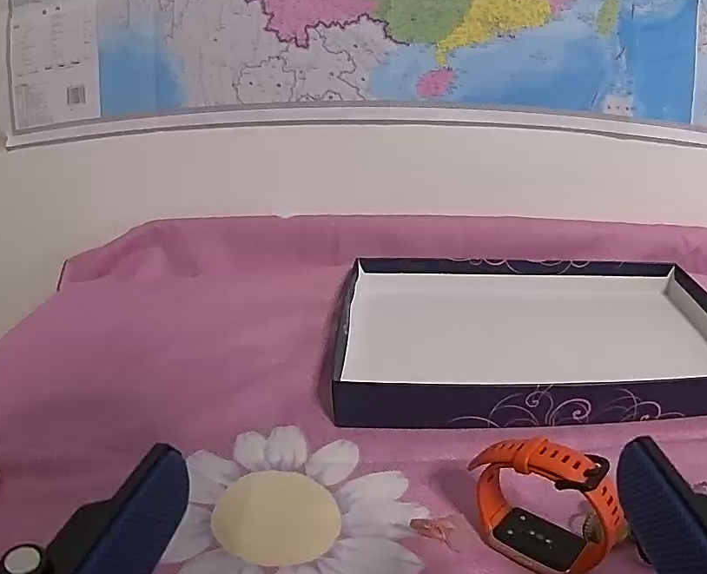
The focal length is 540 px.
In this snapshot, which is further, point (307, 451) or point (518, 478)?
point (307, 451)

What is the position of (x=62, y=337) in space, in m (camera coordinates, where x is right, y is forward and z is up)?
(-0.246, 0.403, -0.041)

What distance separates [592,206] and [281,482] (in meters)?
0.426

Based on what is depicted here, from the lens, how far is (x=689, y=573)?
67 millimetres

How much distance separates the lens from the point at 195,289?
486 mm

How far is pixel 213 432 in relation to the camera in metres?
0.297

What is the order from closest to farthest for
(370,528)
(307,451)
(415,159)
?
1. (370,528)
2. (307,451)
3. (415,159)

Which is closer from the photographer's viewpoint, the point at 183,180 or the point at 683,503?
the point at 683,503

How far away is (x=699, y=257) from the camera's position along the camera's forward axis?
0.495 metres

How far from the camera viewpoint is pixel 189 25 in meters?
0.476

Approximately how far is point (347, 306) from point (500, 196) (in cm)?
23.1

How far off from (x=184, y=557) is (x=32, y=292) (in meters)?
0.542

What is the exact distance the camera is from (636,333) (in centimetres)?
38.0

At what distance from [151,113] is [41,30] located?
0.604ft

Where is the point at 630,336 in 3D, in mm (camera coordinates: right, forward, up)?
(215, 378, -39)

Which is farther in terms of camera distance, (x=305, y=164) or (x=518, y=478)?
(x=305, y=164)

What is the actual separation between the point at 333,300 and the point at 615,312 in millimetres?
240

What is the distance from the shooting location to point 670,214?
50.9 cm

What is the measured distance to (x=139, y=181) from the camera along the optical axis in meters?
0.547

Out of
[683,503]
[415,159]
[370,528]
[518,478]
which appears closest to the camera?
[683,503]

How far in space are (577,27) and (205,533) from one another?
0.514 meters

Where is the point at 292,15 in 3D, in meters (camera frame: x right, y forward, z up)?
(-0.063, 0.467, 0.261)

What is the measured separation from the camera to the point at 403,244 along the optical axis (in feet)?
1.712
